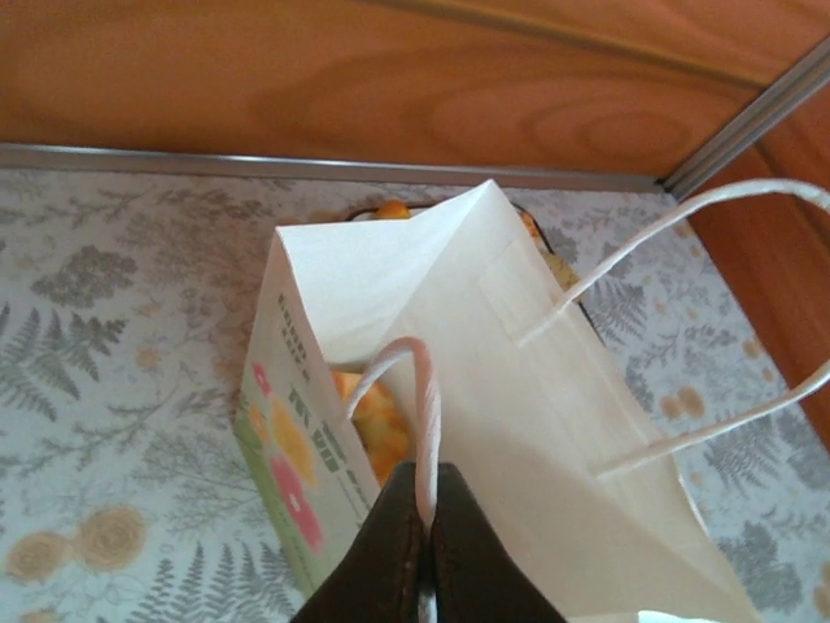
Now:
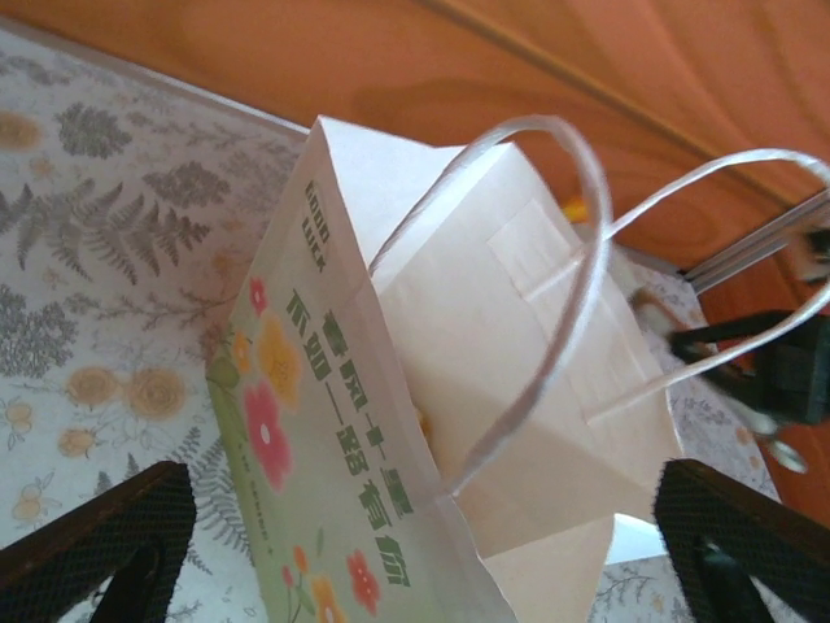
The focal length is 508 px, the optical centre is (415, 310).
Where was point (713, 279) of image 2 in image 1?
[695, 182]
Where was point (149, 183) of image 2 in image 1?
[40, 292]
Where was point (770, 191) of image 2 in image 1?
[741, 77]
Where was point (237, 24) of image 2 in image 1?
[82, 67]
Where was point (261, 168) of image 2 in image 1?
[166, 226]
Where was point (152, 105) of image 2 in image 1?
[18, 192]
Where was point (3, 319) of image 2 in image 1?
out of view
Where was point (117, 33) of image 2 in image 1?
out of view
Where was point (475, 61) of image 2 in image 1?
[373, 32]
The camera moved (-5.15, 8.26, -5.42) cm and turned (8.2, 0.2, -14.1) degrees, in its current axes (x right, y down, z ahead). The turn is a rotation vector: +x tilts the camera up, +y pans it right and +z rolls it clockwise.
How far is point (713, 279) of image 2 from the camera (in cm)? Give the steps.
Same point in image 1: (695, 182)
Lens distortion: small
Corrected for the turn = (695, 182) rotated by (-8.2, -0.2, 14.1) degrees = (702, 326)
Parallax in y = 326 − 279 = 47 px
Pixels from centre = 326 − 310 = 16 px
Depth = (focal length × move down − pixels from centre × move ahead) / parallax = (508 × 8.26 − 16 × (-5.42)) / 47 = (4196.08 − (-86.72)) / 47 = 4282.8 / 47 = 91.1 cm
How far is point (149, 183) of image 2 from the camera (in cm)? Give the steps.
Same point in image 1: (40, 292)
Lens distortion: small
Corrected for the turn = (40, 292) rotated by (-8.2, -0.2, 14.1) degrees = (47, 273)
Parallax in x = 47 − 149 = -102 px
Pixels from centre = 47 − 415 = -368 px
Depth = (focal length × move right − pixels from centre × move ahead) / parallax = (508 × (-5.15) − (-368) × (-5.42)) / (-102) = (-2616.2 − 1994.56) / (-102) = -4610.76 / (-102) = 45.2 cm
